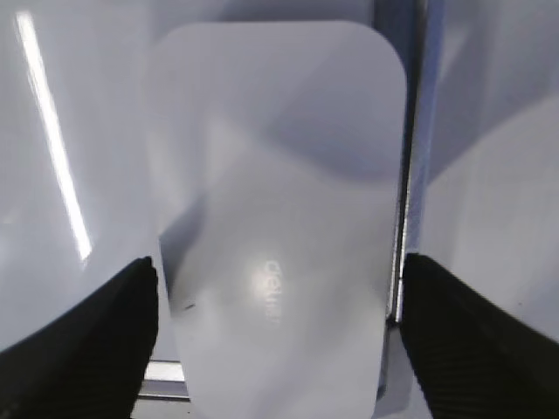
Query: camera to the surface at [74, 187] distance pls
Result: 160 mm
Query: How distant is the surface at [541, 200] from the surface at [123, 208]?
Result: 148 mm
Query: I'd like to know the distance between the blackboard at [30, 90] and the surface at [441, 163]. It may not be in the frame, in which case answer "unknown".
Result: unknown
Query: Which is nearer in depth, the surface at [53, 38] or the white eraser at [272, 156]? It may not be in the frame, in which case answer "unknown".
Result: the white eraser at [272, 156]
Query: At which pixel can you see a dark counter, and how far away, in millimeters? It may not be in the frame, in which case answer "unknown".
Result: unknown
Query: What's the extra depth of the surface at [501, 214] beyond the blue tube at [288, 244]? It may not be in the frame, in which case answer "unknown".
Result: unknown
